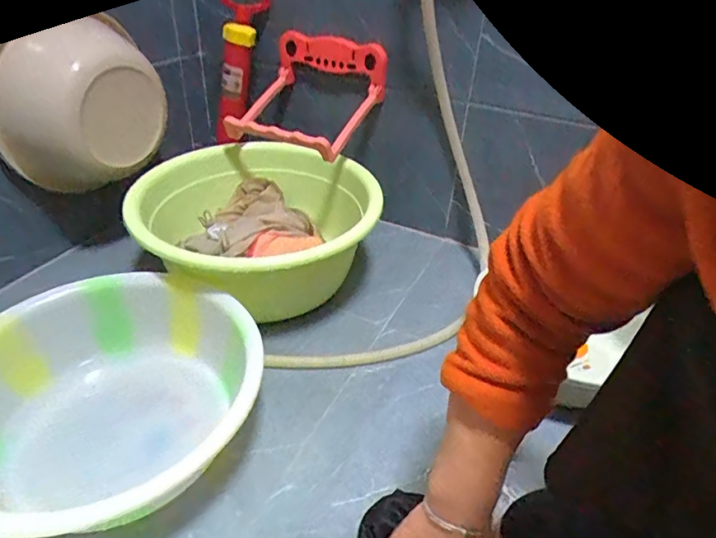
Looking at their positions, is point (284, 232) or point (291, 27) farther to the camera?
point (291, 27)

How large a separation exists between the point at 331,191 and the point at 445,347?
378mm

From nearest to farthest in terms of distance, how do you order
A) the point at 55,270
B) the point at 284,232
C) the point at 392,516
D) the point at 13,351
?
the point at 392,516 → the point at 13,351 → the point at 284,232 → the point at 55,270

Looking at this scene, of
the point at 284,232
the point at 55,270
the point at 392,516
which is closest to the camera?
the point at 392,516

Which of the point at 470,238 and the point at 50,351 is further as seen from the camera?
the point at 470,238

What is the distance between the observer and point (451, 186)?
3.294 ft

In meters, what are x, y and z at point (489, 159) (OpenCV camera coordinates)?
(0.242, -0.201, 0.918)

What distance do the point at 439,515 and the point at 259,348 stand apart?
11.03 inches

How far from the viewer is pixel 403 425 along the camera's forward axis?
2.142 ft

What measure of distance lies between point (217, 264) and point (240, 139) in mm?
397

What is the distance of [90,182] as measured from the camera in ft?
3.19

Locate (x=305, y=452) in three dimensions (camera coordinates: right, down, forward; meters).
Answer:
(-0.066, 0.229, 0.622)

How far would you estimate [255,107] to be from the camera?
94.1 cm

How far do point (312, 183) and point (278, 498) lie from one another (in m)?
0.62

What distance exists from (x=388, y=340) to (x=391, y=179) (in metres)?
0.36

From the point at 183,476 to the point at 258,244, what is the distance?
373 millimetres

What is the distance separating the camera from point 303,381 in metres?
0.70

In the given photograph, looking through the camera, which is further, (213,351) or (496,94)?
(496,94)

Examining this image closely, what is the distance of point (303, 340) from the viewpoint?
2.505ft

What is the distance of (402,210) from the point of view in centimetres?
101.0

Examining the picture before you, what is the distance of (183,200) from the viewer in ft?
2.96

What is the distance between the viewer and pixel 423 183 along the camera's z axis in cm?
100.3

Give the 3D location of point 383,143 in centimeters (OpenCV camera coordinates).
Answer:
(5.1, -24.6, 98.0)
